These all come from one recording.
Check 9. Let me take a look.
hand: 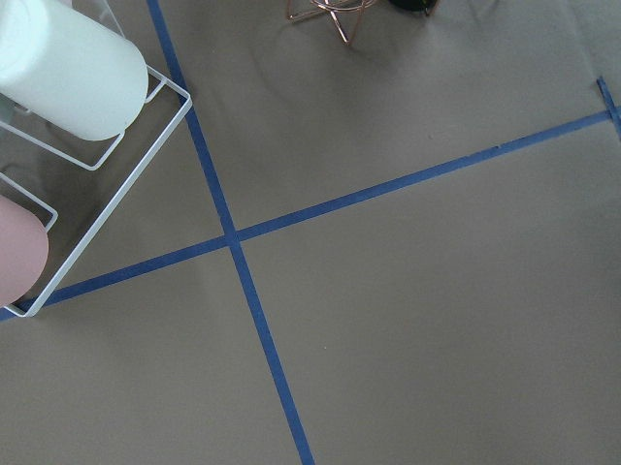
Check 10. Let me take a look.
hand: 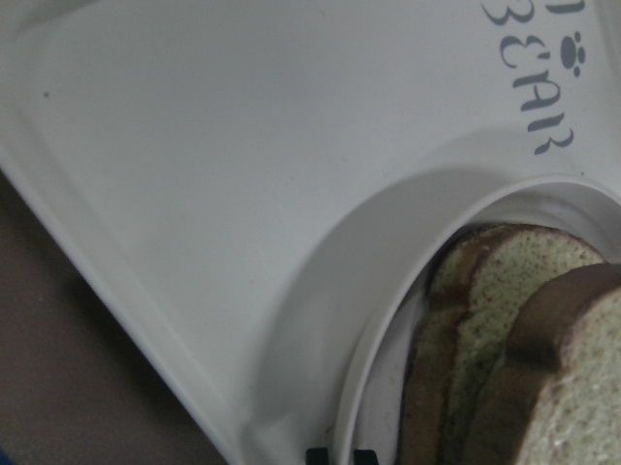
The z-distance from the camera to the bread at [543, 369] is 127 millimeters.
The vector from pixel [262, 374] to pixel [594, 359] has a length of 101 millimeters.
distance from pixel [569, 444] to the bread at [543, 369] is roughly 24 millimeters
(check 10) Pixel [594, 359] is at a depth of 131 millimeters.
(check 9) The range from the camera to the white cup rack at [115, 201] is 381 millimeters.
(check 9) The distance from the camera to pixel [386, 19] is 441 millimeters.
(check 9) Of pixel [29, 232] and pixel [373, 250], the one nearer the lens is pixel [29, 232].
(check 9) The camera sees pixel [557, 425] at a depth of 404 millimeters.
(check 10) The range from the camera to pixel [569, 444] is 129 millimeters.
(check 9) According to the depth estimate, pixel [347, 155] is 418 millimeters from the camera.
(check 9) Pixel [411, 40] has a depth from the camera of 441 millimeters.
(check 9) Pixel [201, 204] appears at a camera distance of 396 millimeters.
